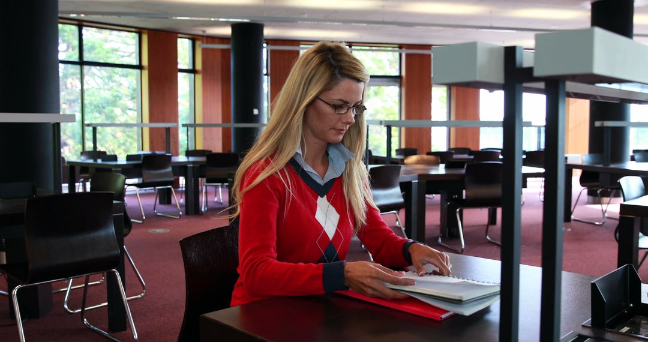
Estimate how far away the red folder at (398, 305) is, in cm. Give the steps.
Opposite edges: (345, 290), (448, 318)
Physical span ≈ 21.0 cm
Apparent span = √((448 - 345)² + (318 - 290)²) = 107 px
Focal length ≈ 590 px
Depth = focal length · physical span / apparent span = 590 · 21.0 / 107 = 115.8 cm
